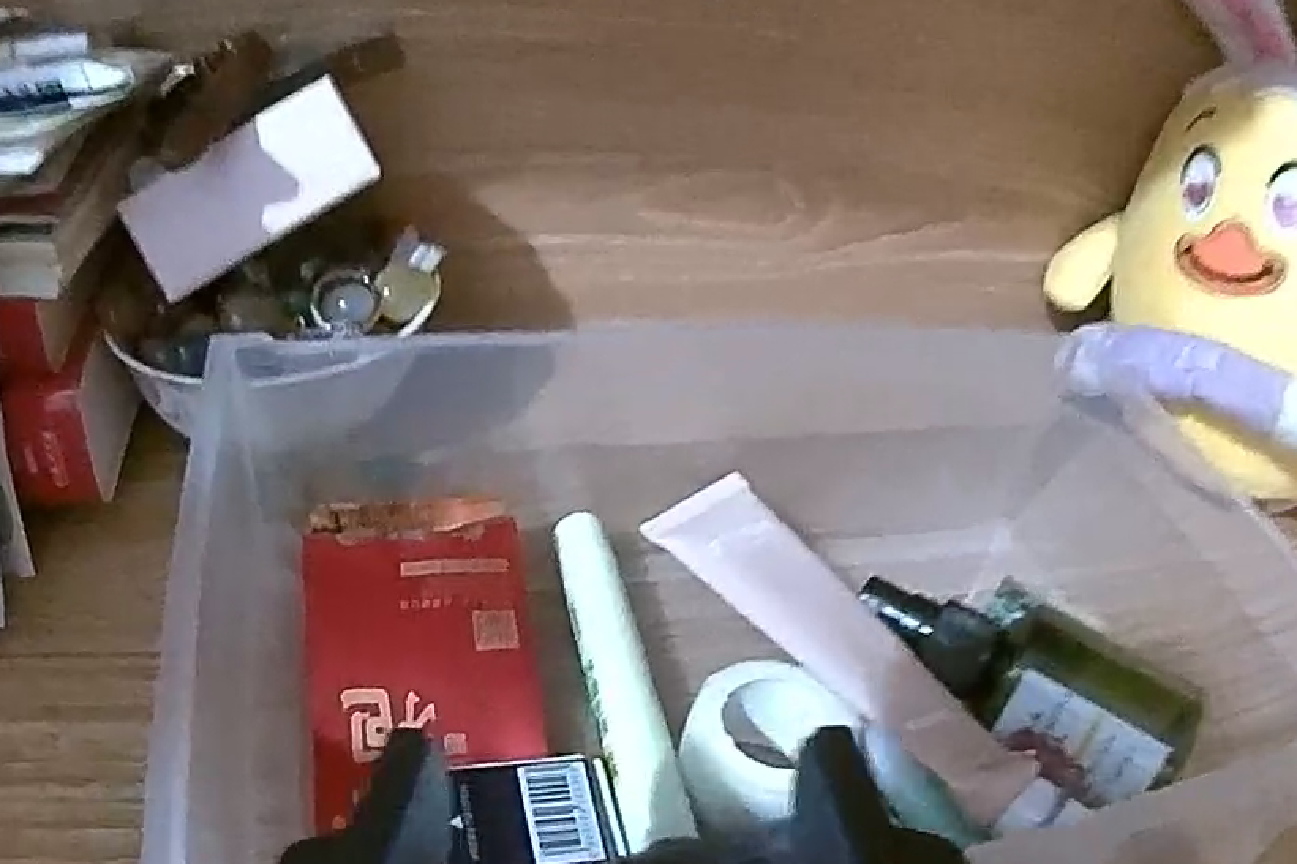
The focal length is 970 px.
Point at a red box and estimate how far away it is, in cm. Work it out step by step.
Position in the image: (417, 596)
Edge pixels: (306, 672), (532, 642)
Size in pixels = √((532 − 306)² + (672 − 642)²) = 228 px
Physical size ≈ 5.4 cm
Depth = focal length × physical size ÷ size in pixels = 970 × 5.4 ÷ 228 = 23.0 cm
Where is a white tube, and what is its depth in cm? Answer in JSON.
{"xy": [654, 811], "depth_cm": 20.1}
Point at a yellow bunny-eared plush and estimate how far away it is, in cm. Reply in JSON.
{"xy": [1286, 226], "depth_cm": 28.2}
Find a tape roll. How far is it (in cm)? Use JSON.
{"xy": [733, 788], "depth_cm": 20.0}
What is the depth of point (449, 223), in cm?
34.4
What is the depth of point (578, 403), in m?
0.25
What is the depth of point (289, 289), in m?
0.27
